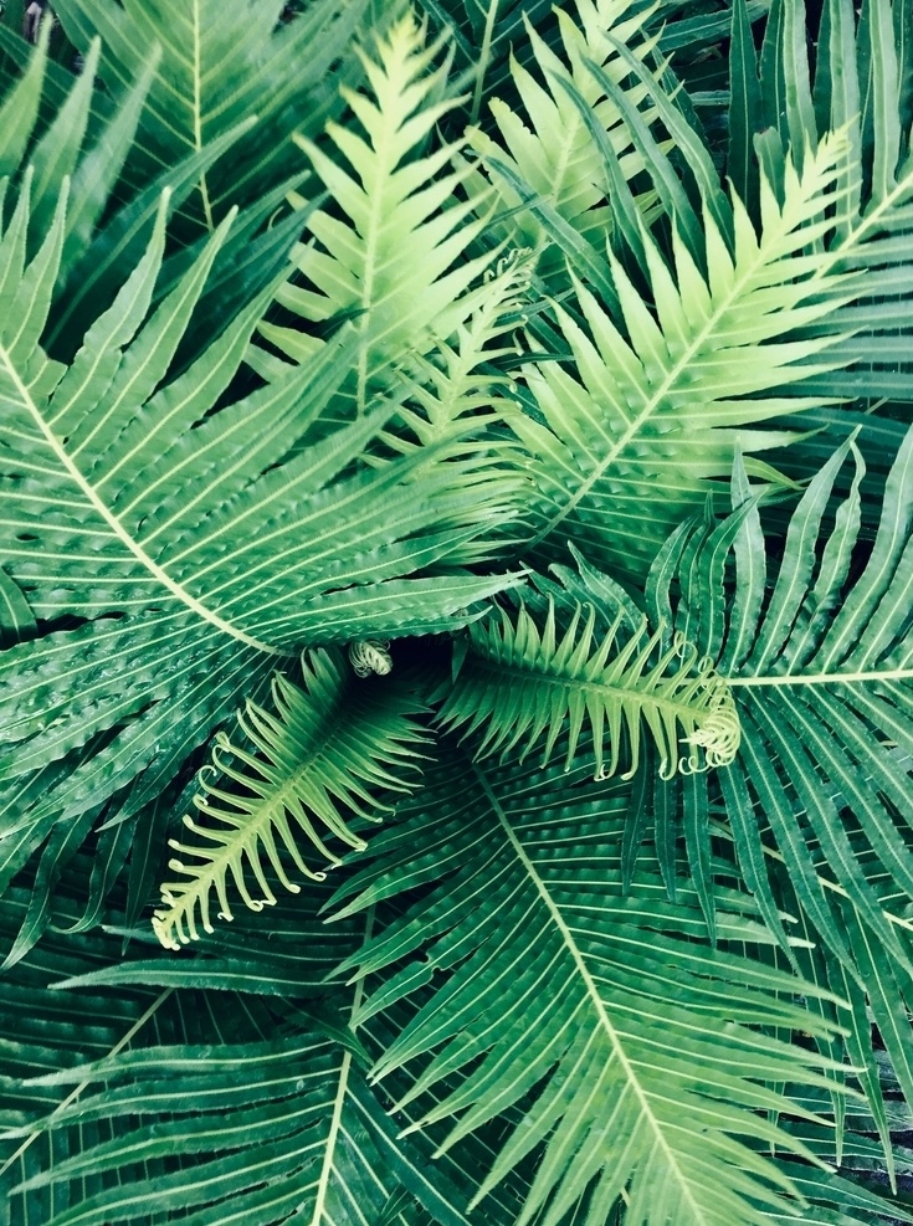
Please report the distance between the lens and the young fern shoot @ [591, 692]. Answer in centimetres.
The depth is 71.9 cm.
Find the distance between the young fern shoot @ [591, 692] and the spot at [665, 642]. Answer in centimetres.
I'd say 9.8 cm.
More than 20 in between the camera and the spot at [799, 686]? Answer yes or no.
Yes
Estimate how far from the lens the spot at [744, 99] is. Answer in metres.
The camera is 0.787 m from the spot at [744, 99].
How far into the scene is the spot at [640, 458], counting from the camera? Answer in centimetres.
I'd say 80.3 cm.
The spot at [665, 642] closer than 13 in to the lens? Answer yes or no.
No
